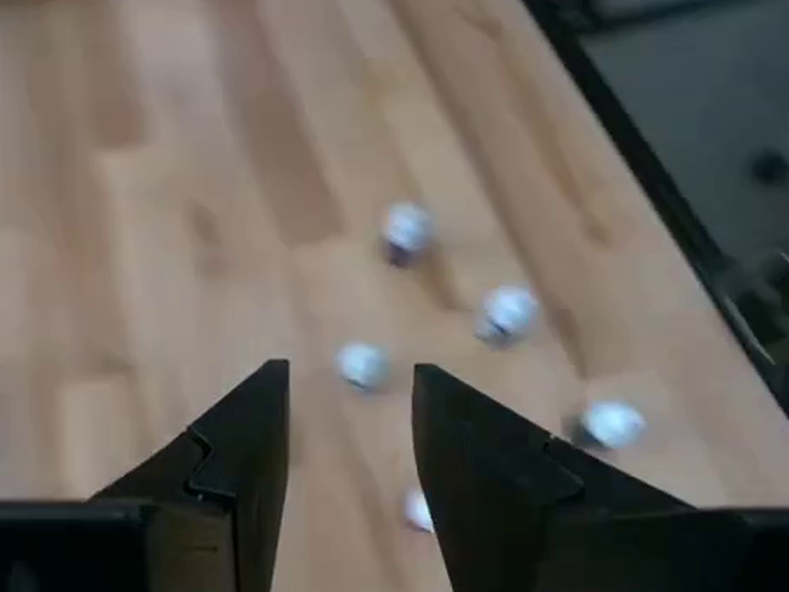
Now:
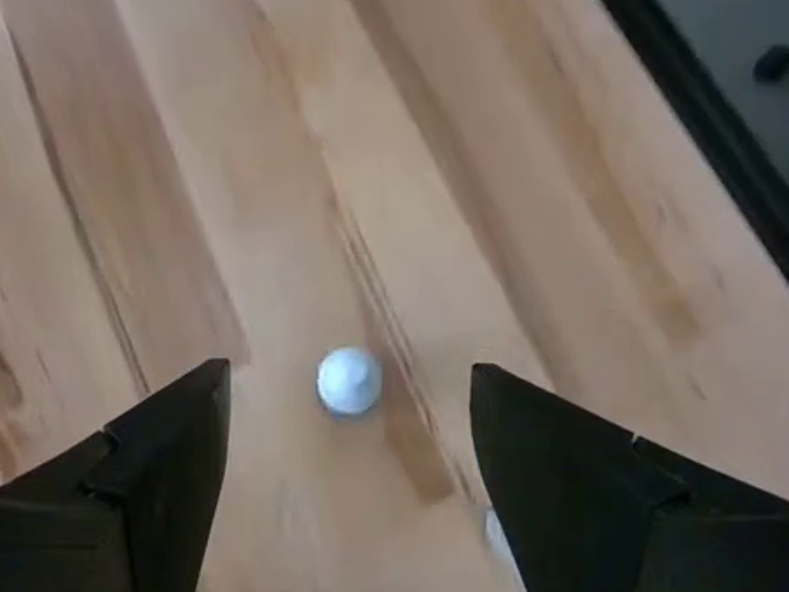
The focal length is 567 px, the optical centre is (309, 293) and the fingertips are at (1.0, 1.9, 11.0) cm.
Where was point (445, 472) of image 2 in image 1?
[457, 297]
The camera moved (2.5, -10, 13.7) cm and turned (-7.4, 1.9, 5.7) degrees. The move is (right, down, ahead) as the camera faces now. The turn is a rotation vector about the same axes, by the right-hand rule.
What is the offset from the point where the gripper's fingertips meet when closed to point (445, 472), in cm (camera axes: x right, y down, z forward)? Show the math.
In image 1: (457, 297)
Lens distortion: small
With the camera's turn undone = (457, 297) rotated by (7.4, -1.9, -5.7) degrees = (434, 210)
Disparity in y = 210 - 472 = -262 px
Pixels from centre = 210 - 293 = -83 px
Depth = (focal length × move down - pixels from centre × move ahead) / disparity = (567 × (-10) - (-83) × 13.7) / (-262) = (-5670 - (-1137.1)) / (-262) = -4532.9 / (-262) = 17.3 cm
Right of the camera = (x - centre x) × depth / focal length = (445 - 309) × 17.3 / 567 = 4.1 cm
Down from the camera = (y - centre y) × depth / focal length = (472 - 293) × 17.3 / 567 = 5.5 cm
From the fingertips = (right, down, depth) - fingertips = (4.1, 5.5, 17.3) - (1.0, 1.9, 11.0) = (3.1, 3.6, 6.3) cm
Would closing now pinch that exact spot? no
